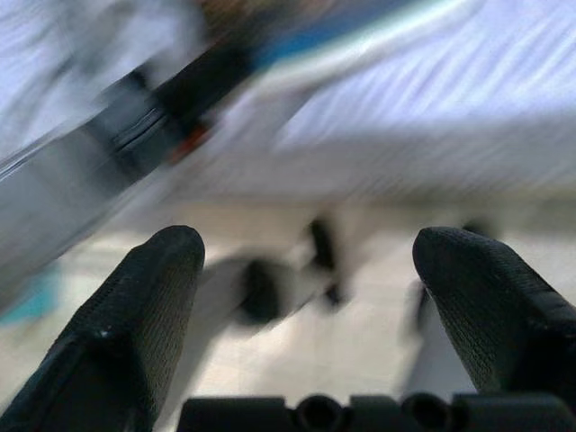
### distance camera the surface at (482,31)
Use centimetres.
It's roughly 22.8 centimetres from the lens.

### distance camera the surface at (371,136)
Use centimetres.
It's roughly 27.4 centimetres from the lens.

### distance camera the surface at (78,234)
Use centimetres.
It's roughly 19.9 centimetres from the lens.

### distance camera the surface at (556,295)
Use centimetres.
It's roughly 6.5 centimetres from the lens.

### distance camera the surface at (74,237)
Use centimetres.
It's roughly 19.8 centimetres from the lens.

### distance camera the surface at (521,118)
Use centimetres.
It's roughly 22.8 centimetres from the lens.

